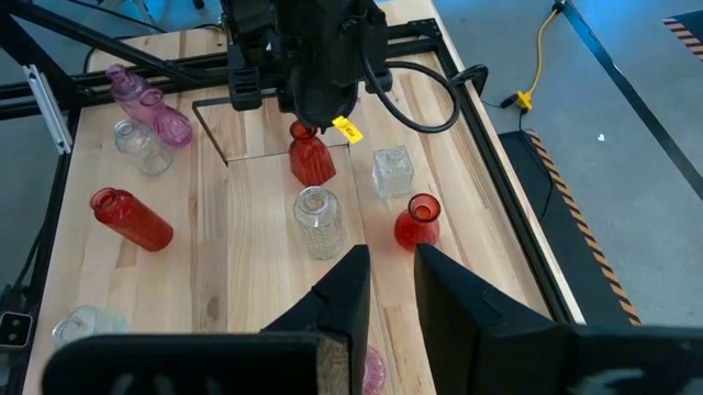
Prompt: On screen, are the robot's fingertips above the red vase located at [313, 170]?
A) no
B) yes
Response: A

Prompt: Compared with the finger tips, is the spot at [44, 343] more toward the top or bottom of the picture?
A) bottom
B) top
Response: A

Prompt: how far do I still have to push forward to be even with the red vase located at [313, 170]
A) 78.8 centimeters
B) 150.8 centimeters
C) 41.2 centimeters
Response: C

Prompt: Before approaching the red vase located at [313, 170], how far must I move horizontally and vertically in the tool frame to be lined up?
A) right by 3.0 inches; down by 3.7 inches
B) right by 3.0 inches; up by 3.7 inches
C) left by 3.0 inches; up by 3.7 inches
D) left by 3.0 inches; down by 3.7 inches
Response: D

